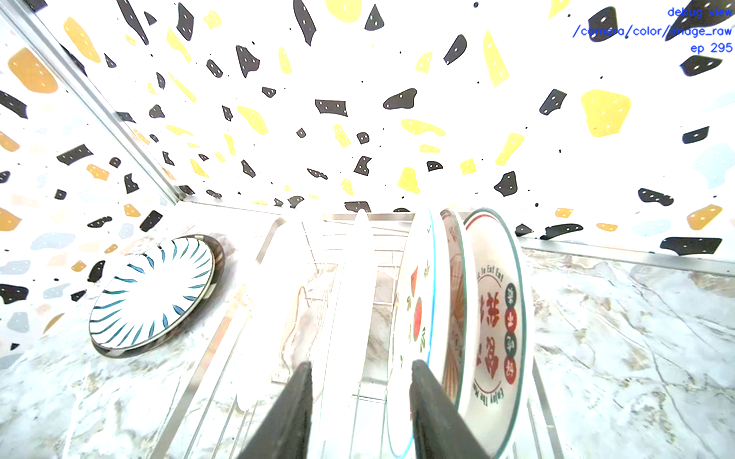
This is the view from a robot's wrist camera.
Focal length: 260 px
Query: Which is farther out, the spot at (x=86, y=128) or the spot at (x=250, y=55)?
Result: The spot at (x=86, y=128)
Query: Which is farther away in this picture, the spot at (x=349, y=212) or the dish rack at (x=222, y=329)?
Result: The spot at (x=349, y=212)
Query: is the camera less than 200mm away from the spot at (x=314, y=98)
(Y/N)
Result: N
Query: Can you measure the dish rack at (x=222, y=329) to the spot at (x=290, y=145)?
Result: 314mm
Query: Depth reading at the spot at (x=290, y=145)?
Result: 478mm
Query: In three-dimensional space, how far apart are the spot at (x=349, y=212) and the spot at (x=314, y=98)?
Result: 225mm
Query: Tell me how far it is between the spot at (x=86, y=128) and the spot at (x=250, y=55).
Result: 446mm
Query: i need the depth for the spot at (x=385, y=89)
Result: 354mm
